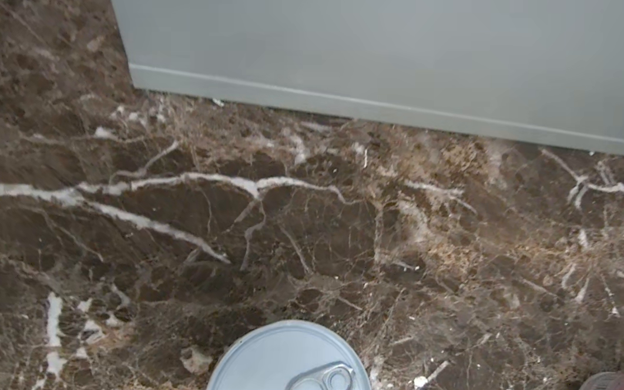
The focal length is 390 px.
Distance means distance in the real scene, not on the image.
A straight line from the point at (249, 318) to the point at (475, 151) would be 20.7 cm long.
The point at (184, 70) is at a depth of 24.6 cm.
Along the camera's viewing axis, the point at (71, 195) is 22.9 cm out.
From the viewpoint of this photo, the point at (271, 127) is 27.1 cm away.
Measured from the camera, the closer of the point at (475, 151) and the point at (287, 81) is the point at (287, 81).
From the look of it, the point at (249, 318) is 22.7 cm from the camera.
